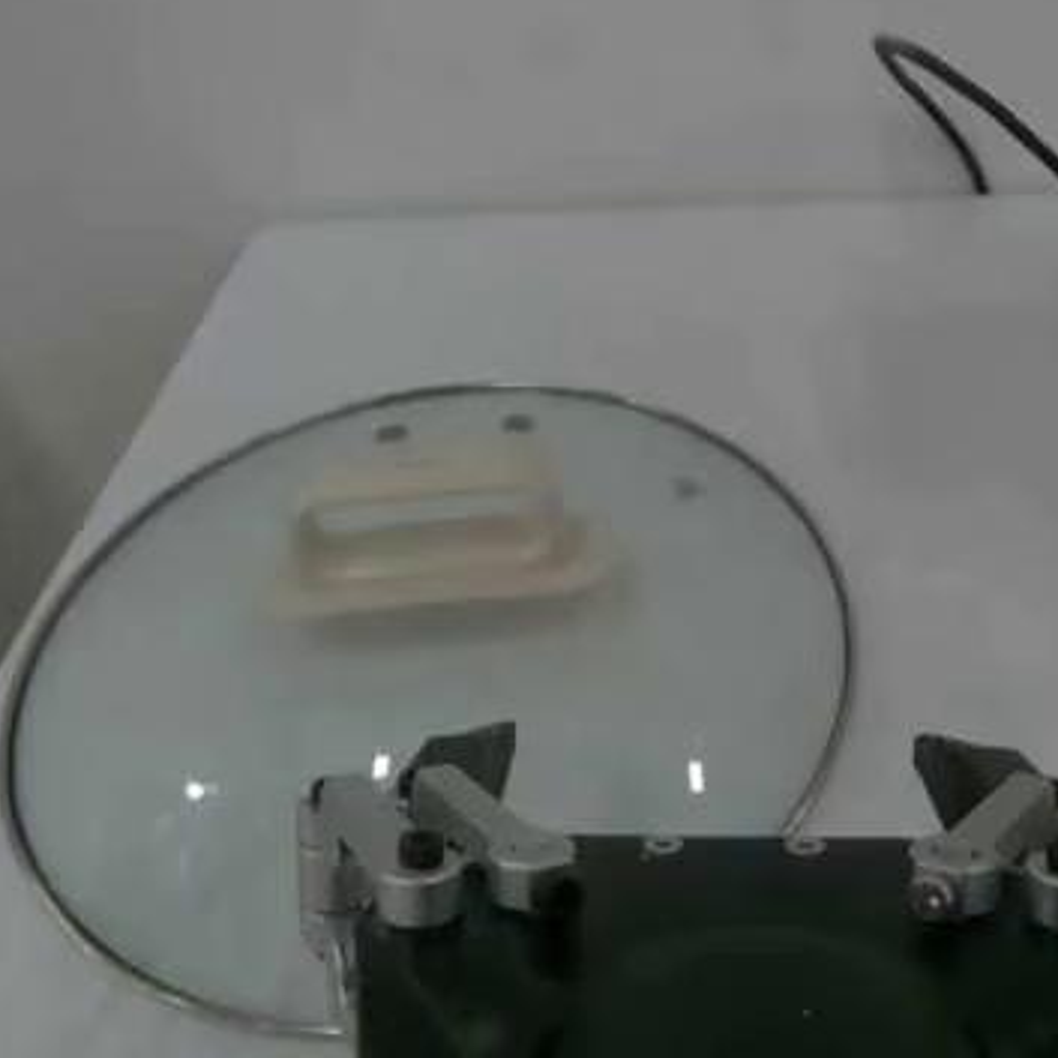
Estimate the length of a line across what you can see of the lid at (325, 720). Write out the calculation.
Actual span ≈ 27.9 cm
Edge pixels: (22, 854), (801, 510)
Span in pixels = √((801 - 22)² + (854 - 510)²) = 852 px
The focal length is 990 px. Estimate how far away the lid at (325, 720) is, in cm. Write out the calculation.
Distance = focal length × actual span / span in pixels = 990 × 27.9 / 852 = 32.4 cm
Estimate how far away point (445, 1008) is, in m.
0.13
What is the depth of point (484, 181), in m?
0.59
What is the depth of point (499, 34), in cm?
54.4
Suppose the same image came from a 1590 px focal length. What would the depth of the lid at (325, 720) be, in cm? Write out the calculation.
Distance = focal length × actual span / span in pixels = 1590 × 27.9 / 852 = 52.1 cm
